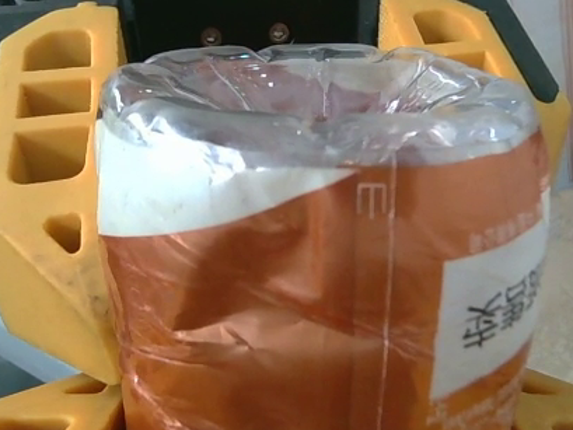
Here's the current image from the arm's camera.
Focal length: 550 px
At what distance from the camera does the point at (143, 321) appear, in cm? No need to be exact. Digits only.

6

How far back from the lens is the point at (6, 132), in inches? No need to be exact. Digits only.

3

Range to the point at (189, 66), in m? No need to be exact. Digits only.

0.07

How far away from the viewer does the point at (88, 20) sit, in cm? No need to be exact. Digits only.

10

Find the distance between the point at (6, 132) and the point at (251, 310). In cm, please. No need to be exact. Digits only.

5

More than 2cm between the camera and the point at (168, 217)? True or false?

true

